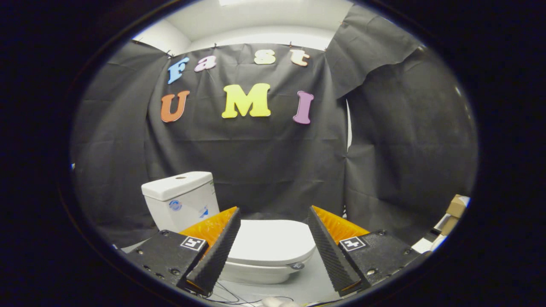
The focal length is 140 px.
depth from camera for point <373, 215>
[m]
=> 0.597 m.
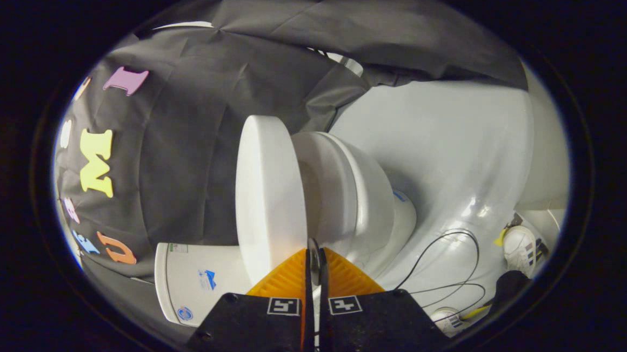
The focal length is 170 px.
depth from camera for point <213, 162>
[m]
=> 0.837 m.
